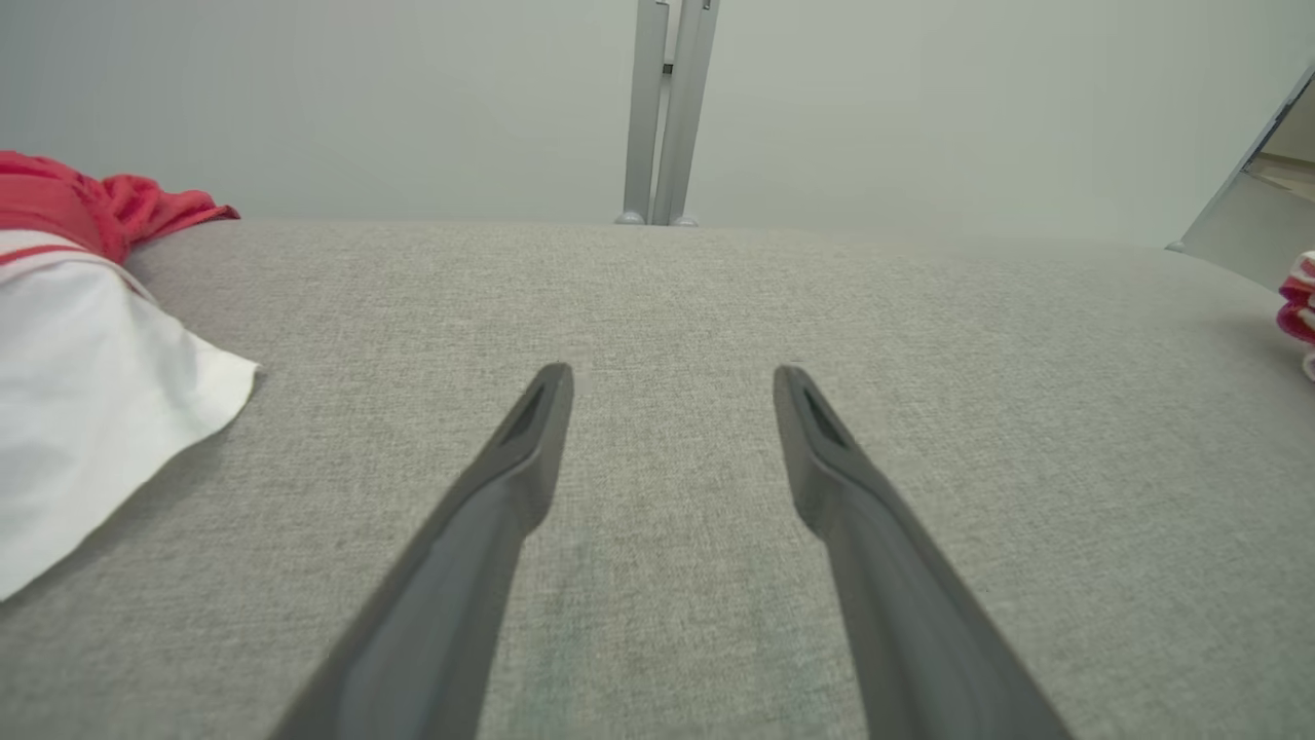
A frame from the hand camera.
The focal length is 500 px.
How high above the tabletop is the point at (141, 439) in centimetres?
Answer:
About 1.6 centimetres
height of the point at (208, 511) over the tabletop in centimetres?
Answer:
About 0.0 centimetres
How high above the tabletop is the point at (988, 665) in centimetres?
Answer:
About 7.8 centimetres
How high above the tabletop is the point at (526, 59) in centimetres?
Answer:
About 2.6 centimetres
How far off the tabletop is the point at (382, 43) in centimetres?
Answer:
About 3.1 centimetres
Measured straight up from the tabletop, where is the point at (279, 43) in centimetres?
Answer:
About 2.5 centimetres
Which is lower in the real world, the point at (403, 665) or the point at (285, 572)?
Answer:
The point at (285, 572)
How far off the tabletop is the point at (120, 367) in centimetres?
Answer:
About 2.5 centimetres
